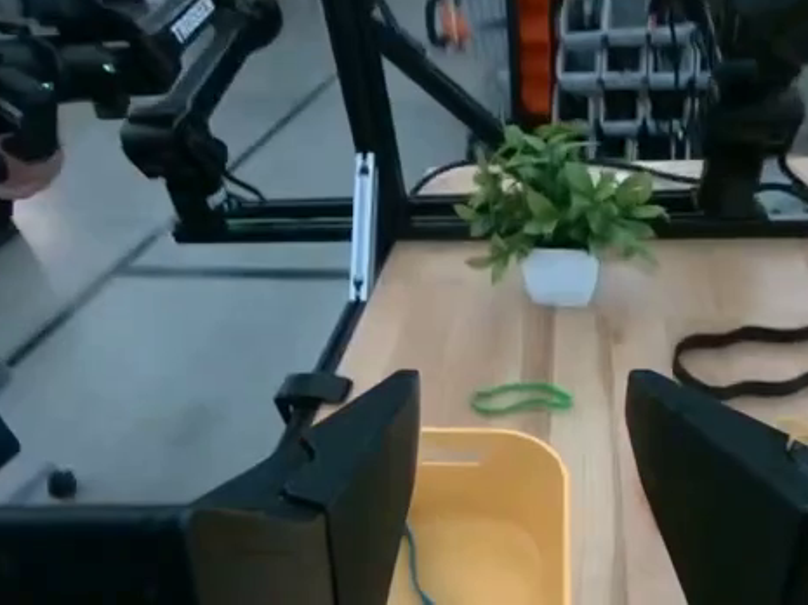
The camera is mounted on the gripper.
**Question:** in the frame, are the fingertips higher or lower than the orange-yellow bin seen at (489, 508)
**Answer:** Higher.

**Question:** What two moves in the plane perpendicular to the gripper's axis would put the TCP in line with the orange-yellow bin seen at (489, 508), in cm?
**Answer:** 0.3 cm right, 18.8 cm down.

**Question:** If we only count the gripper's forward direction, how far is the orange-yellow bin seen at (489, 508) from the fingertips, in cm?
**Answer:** 18.0 cm.

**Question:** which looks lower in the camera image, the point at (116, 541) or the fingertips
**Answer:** The point at (116, 541).

